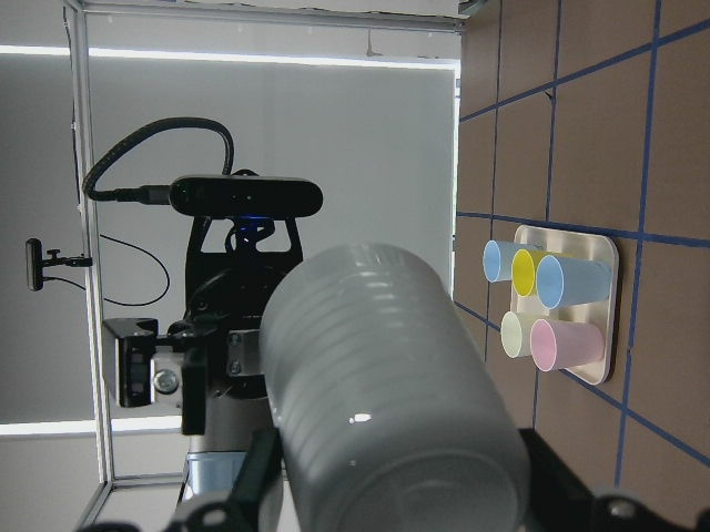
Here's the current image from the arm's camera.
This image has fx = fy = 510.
**Question:** How far does the IKEA cup at 560,344 lie from the point of view of this shot?
1. 105 centimeters 2. 72 centimeters
**Answer:** 2.

**Question:** Could a parallel gripper set to 3.5 centimeters close around the IKEA cup at 560,344?
1. Yes 2. No
**Answer:** 2.

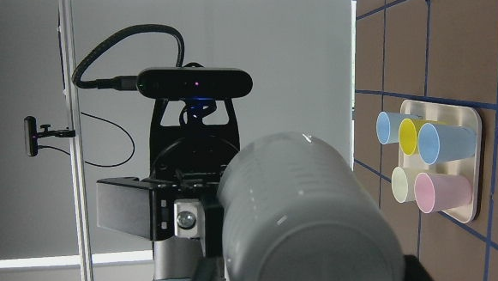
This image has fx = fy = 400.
**Question:** How far does the IKEA cup at 439,191 lie from the point of view of this shot?
1. 71 centimeters 2. 111 centimeters
**Answer:** 1.

